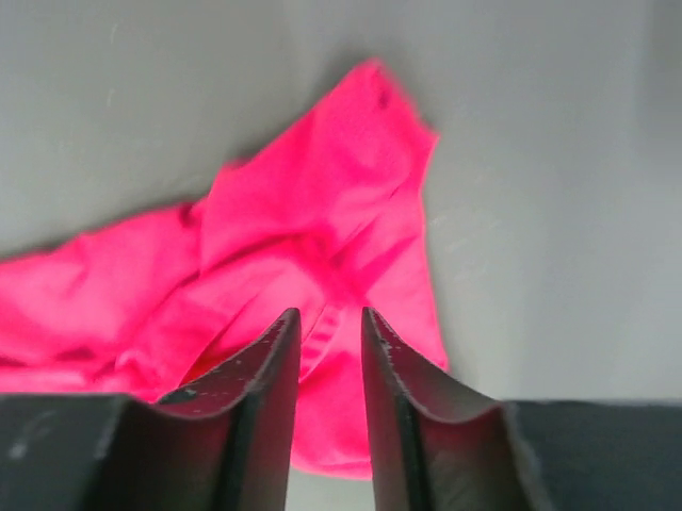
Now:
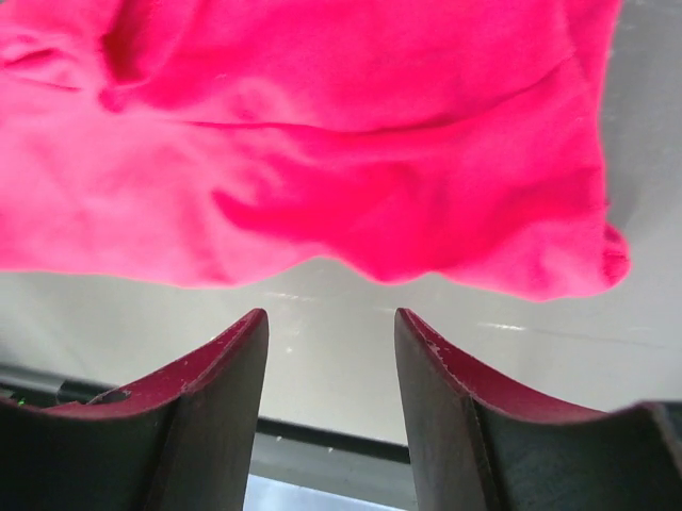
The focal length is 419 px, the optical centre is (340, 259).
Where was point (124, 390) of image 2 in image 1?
on the gripper
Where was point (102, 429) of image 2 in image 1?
on the gripper
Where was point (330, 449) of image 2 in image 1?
out of view
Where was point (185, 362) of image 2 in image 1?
on the gripper
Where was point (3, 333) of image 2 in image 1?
out of view
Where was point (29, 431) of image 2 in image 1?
on the gripper
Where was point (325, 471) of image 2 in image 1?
out of view
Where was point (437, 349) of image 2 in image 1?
on the gripper
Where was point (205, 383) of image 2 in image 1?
on the gripper
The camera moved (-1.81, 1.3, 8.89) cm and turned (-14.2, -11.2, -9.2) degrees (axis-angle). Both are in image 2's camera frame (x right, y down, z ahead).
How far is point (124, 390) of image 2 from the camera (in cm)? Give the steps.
Same point in image 1: it moves with the camera, so can't triangulate
Estimated depth: about 7.8 cm
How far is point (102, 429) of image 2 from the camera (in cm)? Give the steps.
Same point in image 1: it moves with the camera, so can't triangulate
Estimated depth: about 4.3 cm
